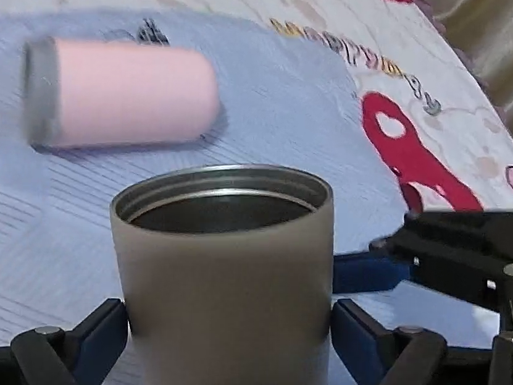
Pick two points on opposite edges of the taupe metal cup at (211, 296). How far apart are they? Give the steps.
True size ≈ 6.0 cm
Endpoints: (127, 311), (332, 275)
Size in pixels = √((332 − 127)² + (311 − 275)²) = 208 px
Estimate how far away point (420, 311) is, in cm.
32.0
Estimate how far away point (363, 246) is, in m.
0.327
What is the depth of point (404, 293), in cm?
32.2
